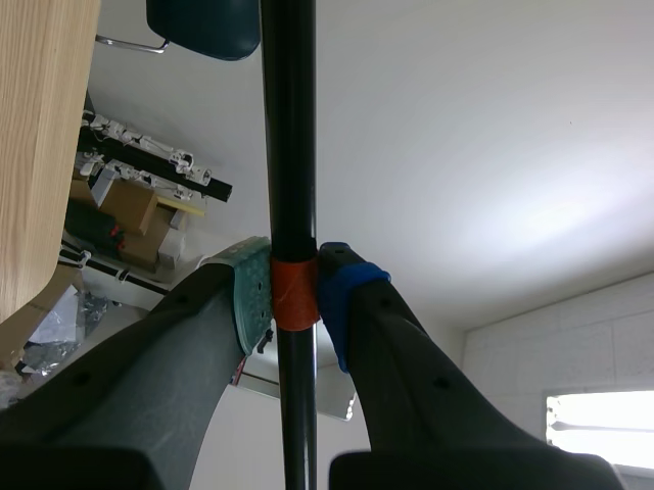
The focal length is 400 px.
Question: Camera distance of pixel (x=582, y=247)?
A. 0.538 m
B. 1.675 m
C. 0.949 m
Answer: B. 1.675 m

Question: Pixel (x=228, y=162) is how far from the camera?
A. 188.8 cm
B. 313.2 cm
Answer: A. 188.8 cm

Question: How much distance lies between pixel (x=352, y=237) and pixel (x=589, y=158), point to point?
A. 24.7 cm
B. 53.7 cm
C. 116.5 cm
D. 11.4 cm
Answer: C. 116.5 cm

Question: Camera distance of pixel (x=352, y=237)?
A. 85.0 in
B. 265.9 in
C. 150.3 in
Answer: A. 85.0 in

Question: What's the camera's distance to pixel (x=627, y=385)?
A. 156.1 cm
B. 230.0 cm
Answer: A. 156.1 cm

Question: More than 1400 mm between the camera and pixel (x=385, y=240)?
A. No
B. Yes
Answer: B. Yes

